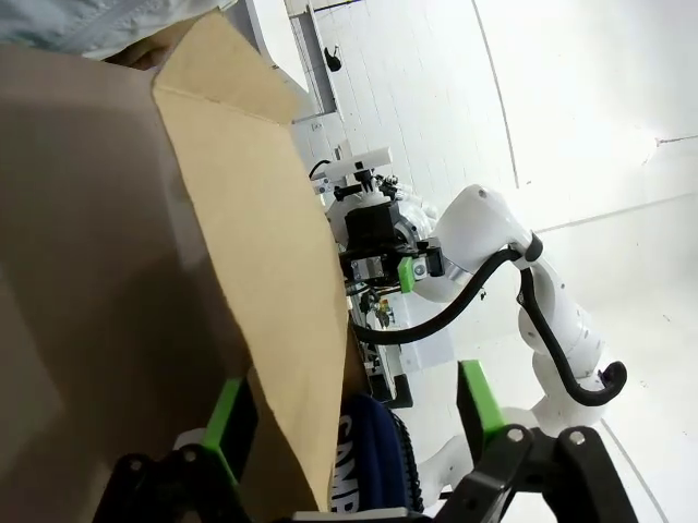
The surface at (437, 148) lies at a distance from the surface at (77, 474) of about 4.05 m.
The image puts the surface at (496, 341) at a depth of 4.19 m.
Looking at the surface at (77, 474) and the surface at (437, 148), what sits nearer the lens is the surface at (77, 474).
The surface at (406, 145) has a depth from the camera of 3.83 m.
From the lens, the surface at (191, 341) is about 0.23 m away.
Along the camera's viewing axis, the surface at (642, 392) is 2.82 m out.
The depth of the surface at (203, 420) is 0.22 m.
